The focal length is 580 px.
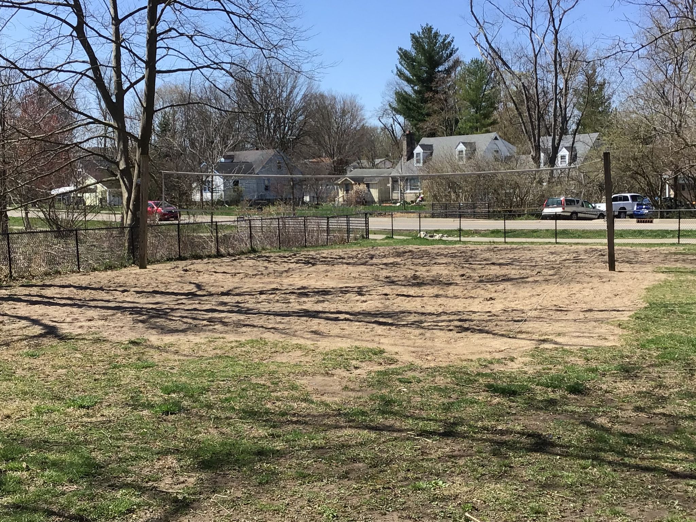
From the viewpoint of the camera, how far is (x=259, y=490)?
372 centimetres

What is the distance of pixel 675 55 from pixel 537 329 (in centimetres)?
508

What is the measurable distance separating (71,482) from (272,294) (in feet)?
27.5

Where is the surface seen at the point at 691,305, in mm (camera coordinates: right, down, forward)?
(5824, 759, 9773)

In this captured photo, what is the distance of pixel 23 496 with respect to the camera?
3605 millimetres

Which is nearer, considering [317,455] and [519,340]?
[317,455]

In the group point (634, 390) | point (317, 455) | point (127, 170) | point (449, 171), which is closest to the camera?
point (317, 455)

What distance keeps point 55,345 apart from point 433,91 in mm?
66228

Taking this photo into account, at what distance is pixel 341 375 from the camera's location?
6469mm

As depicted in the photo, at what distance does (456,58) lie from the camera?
227 feet

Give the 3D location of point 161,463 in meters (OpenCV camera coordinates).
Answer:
(-1.34, 1.46, 4.15)

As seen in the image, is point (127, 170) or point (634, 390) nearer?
point (634, 390)

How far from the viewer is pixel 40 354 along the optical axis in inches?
293

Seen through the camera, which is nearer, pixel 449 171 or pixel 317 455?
pixel 317 455

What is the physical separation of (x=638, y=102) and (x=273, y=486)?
1485 inches

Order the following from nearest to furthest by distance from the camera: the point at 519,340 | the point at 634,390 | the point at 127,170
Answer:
the point at 634,390
the point at 519,340
the point at 127,170

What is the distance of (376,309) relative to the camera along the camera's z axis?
10.5 meters

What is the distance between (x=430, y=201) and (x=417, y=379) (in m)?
38.1

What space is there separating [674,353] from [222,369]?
5.37m

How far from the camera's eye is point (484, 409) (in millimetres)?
5219

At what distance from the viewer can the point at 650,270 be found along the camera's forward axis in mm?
14367

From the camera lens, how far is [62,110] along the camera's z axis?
22.5 meters

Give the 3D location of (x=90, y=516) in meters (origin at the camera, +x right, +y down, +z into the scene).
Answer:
(-1.51, 1.50, 3.38)
